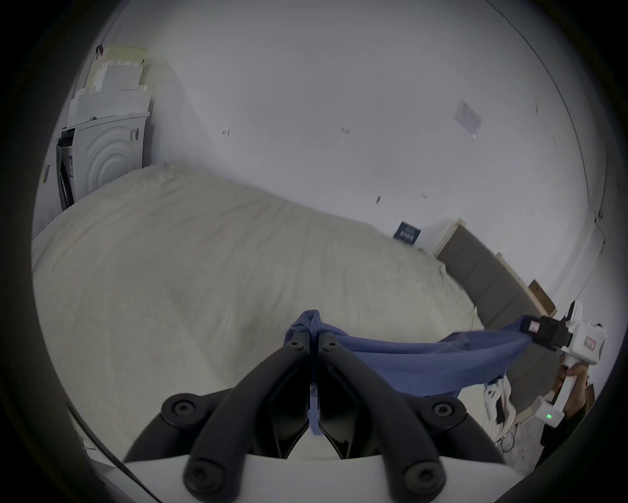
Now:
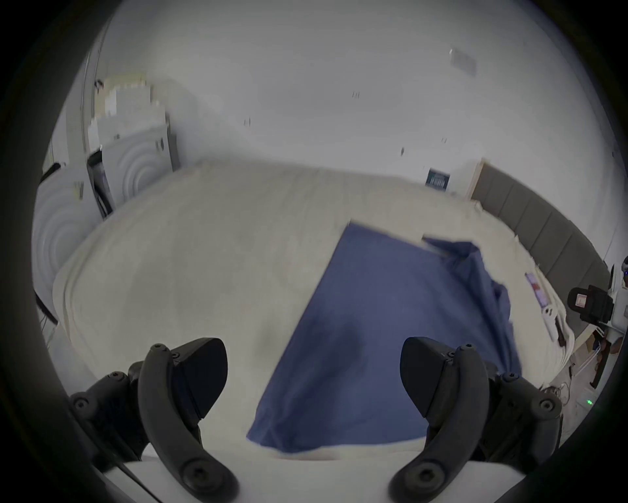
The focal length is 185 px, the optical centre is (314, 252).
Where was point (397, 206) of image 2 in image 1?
[356, 269]
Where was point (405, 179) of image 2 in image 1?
[374, 228]
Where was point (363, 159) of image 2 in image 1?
[336, 200]
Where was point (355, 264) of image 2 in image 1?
hidden
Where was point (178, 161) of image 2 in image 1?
[149, 157]
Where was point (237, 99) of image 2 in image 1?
[223, 104]
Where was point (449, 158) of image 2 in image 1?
[425, 214]
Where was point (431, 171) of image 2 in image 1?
[402, 224]
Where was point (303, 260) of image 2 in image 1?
[235, 340]
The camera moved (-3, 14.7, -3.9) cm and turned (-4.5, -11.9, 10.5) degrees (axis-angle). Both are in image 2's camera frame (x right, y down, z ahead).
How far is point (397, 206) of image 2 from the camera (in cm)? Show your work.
Match in image 1: (356, 269)
Lens distortion: too large to triangulate
Depth ~ 65.7 cm
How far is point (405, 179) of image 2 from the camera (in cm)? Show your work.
Match in image 1: (374, 228)
Lens distortion: too large to triangulate
Depth ~ 102.2 cm
